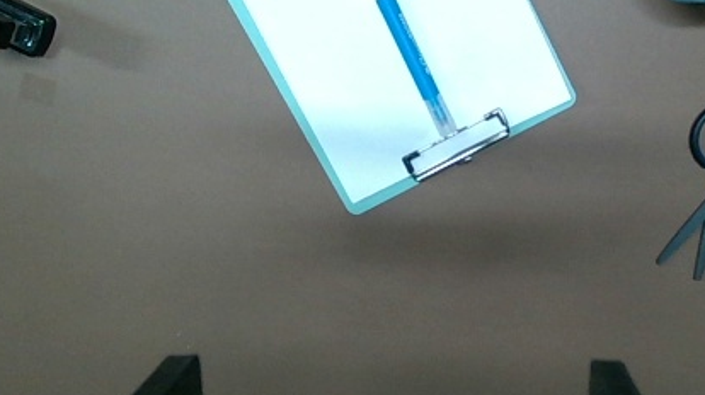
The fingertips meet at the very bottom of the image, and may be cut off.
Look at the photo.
Q: To line the hand up with the blue marker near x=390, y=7, how far left or right, and how far up or down? Measure in inches.
A: I'd say 1.2 inches left and 4.8 inches up.
Q: Robot, how far forward along the gripper's axis is the blue marker from your fingertips? Measure in inches.
A: The blue marker: 15.4 inches.
